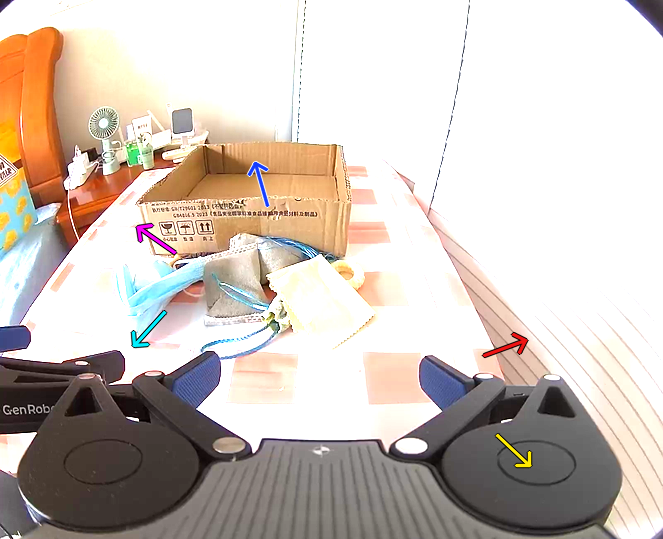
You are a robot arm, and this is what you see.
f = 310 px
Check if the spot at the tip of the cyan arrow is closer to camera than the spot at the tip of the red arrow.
yes
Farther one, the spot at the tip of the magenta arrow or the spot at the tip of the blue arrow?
spot at the tip of the blue arrow
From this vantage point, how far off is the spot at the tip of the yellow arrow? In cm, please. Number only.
4.6
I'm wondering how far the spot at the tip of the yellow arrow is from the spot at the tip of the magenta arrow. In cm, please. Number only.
49.6
